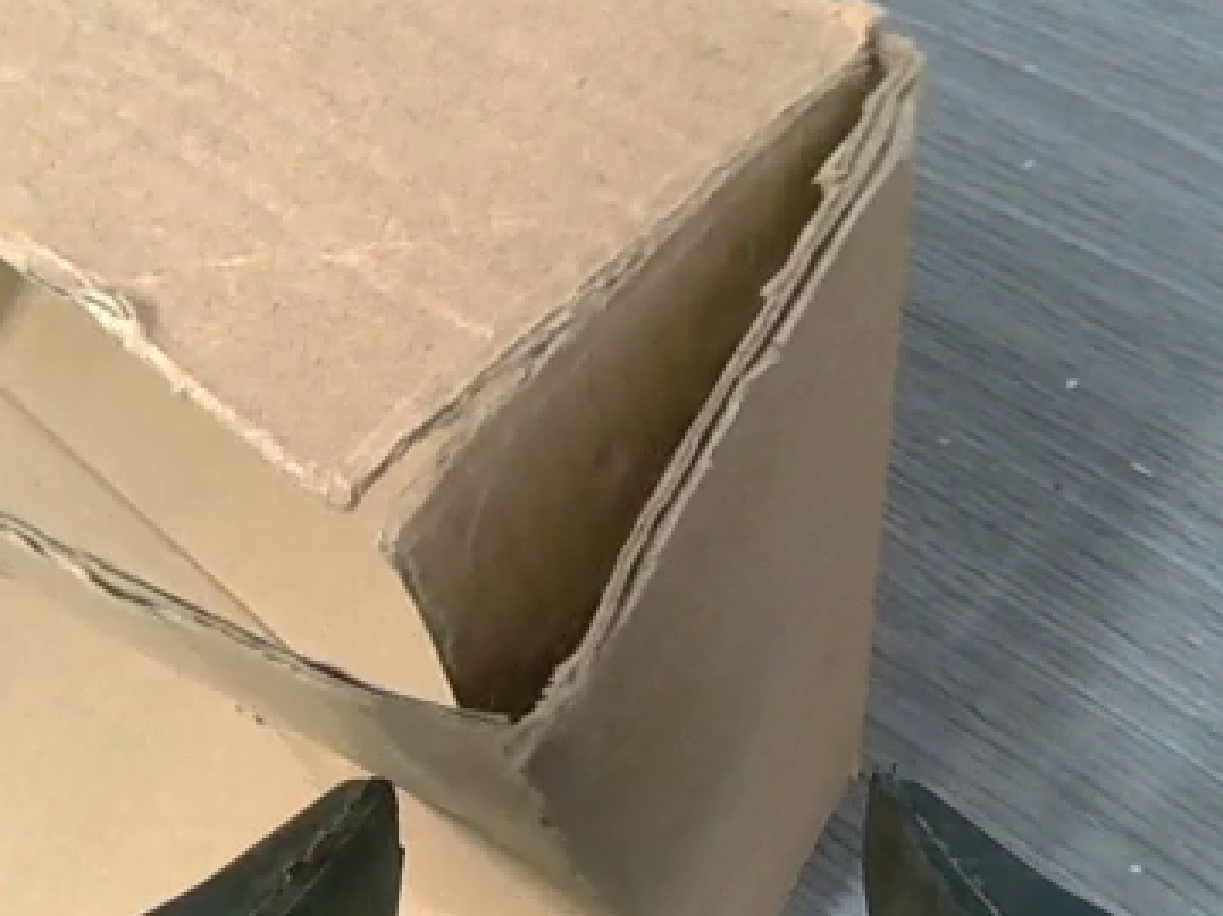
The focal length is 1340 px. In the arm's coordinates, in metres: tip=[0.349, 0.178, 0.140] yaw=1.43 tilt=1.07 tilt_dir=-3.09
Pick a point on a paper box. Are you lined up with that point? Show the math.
Paper box: at (420, 223)
Going straight down, the gripper lands at: (826, 823)
Offset right in the picture ≈ 0.005 m (measured parallel to the ground, though from here the point appears left of the landing spot)
Offset up in the picture ≈ 0.040 m
Picture right, in the arm's axes = (cos(yaw), sin(yaw)) = (cos(1.43), sin(1.43)) = (0.140, 0.990)
Picture up, in the arm's axes = (-sin(yaw), cos(yaw)) = (-0.990, 0.140)
Move = offset right × picture right + offset up × picture up = 0.005 × (0.140, 0.990) + 0.040 × (-0.990, 0.140) = (-0.039, 0.011) m
Goal = tip + move = (0.349, 0.178) + (-0.039, 0.011) = (0.310, 0.189) m
Distance to move = √((-0.039)² + 0.011²) = 0.041 m
Lined up (within 0.02 m)? 0.041 ≥ 0.02, so no
